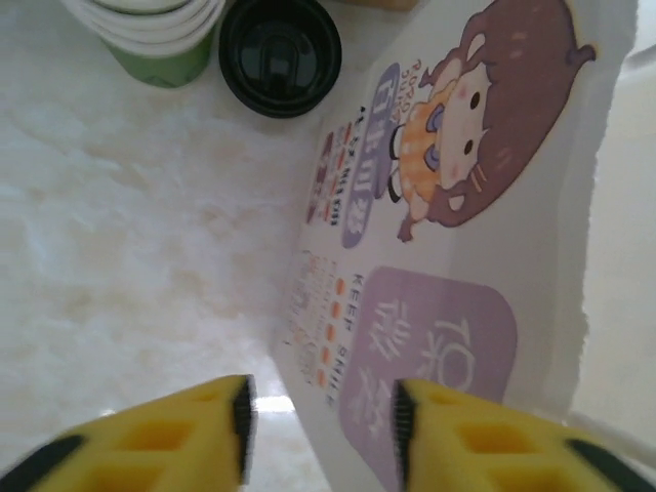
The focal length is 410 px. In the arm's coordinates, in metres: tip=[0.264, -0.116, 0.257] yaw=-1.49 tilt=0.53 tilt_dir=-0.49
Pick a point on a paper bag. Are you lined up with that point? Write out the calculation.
Paper bag: at (438, 267)
Going straight down, the gripper lands at: (232, 286)
Error right in the image ≈ 0.048 m
Error up in the image ≈ 0.028 m
Image right, in the arm's axes = (cos(yaw), sin(yaw)) = (cos(-1.49), sin(-1.49)) = (0.081, -0.997)
Image up, in the arm's axes = (-sin(yaw), cos(yaw)) = (0.997, 0.081)
Move = error right × image right + error up × image up = 0.048 × (0.081, -0.997) + 0.028 × (0.997, 0.081) = (0.032, -0.046) m
Target = tip + move = (0.264, -0.116) + (0.032, -0.046) = (0.296, -0.162) m
Length of the move = √(0.032² + (-0.046)²) = 0.056 m
Lined up (within 0.02 m)? 0.056 ≥ 0.02, so no
